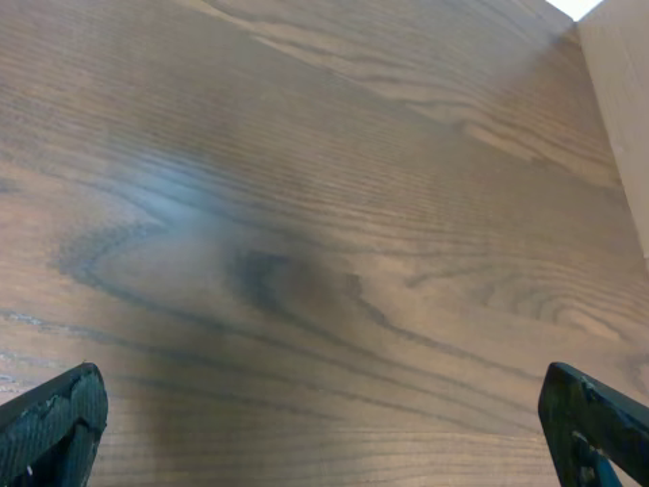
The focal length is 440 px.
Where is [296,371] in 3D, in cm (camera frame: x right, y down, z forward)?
(-1.7, 7.8, 26.7)

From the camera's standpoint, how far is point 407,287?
331 millimetres

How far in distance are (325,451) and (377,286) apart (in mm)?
116

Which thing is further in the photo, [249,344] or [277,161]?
[277,161]

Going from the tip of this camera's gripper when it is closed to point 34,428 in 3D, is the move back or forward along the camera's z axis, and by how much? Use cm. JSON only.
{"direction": "back", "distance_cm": 2.4}

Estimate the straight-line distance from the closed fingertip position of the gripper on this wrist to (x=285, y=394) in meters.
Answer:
0.174

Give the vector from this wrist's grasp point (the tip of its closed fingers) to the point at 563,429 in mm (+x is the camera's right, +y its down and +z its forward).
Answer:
(50, 3, -7)

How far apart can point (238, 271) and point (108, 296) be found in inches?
2.94

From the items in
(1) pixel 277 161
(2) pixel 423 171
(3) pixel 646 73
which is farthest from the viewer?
(3) pixel 646 73

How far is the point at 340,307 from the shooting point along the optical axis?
0.297m

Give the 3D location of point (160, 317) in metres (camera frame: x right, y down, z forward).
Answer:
(-0.091, 0.041, 0.240)

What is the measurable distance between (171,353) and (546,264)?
0.354 m

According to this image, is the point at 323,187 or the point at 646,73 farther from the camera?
the point at 646,73

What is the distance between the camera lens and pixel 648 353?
454mm

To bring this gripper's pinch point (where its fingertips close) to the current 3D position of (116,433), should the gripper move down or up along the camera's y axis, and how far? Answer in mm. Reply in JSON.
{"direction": "down", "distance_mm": 58}

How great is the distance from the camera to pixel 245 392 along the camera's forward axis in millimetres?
248

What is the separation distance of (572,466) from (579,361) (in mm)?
365

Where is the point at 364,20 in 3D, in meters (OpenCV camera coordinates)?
(0.039, -0.217, 0.426)

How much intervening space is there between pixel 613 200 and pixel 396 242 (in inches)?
14.00

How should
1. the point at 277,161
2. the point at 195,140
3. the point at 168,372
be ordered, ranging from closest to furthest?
the point at 168,372 < the point at 195,140 < the point at 277,161

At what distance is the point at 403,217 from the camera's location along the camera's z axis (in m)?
0.356

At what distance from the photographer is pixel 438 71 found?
1.498 feet

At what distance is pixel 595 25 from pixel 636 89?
0.485ft

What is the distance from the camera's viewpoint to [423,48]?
0.459 m

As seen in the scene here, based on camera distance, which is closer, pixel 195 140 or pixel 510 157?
pixel 195 140

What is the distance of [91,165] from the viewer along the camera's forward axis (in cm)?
25.0

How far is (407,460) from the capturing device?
282 mm
